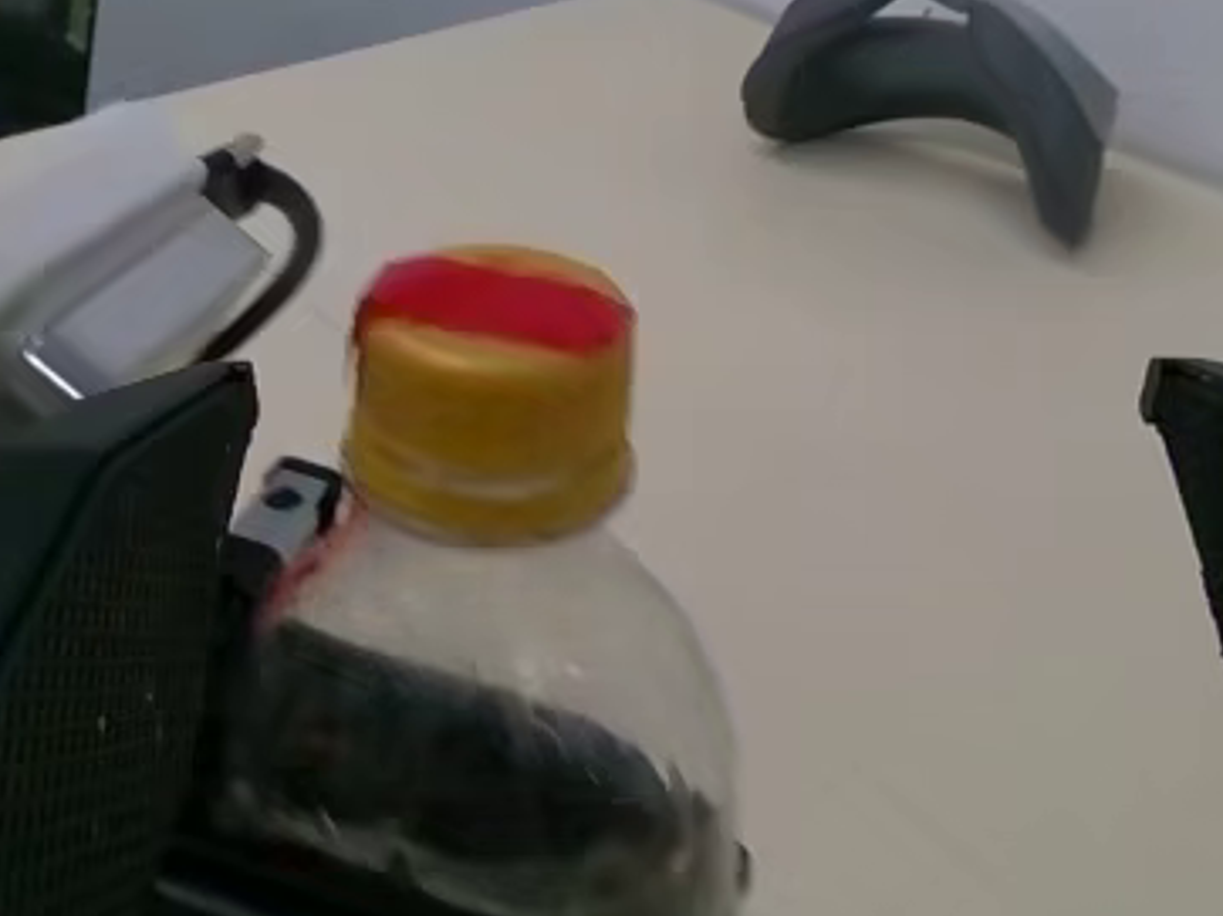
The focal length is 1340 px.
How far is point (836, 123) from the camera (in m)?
0.624
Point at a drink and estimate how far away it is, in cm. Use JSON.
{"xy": [464, 796], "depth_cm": 13.5}
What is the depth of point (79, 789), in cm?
7.0
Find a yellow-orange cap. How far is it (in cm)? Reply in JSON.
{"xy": [484, 380], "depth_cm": 12.4}
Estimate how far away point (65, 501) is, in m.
0.072
